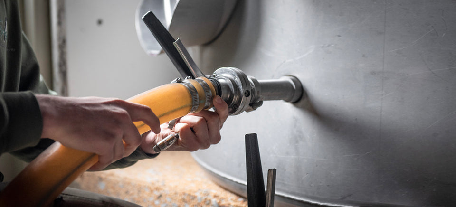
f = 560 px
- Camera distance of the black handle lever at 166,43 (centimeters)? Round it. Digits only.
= 112
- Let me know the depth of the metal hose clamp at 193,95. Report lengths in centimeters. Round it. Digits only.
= 102
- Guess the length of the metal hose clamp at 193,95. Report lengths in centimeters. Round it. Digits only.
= 6
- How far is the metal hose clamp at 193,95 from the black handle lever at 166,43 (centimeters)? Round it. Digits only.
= 15
